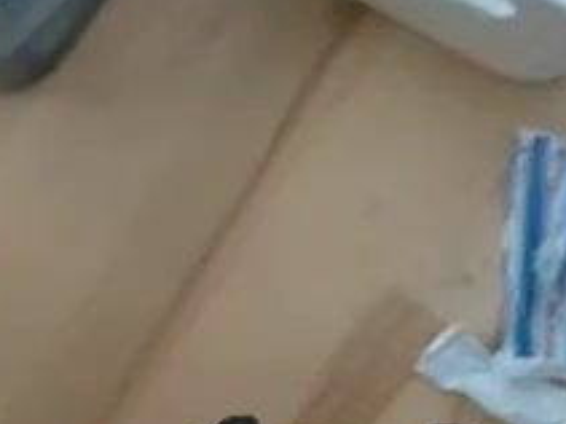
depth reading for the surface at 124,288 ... 321 millimetres
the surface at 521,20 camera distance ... 266 millimetres
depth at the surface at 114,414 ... 317 millimetres
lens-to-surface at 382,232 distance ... 318 millimetres
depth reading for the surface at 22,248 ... 324 millimetres
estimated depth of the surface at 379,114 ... 322 millimetres
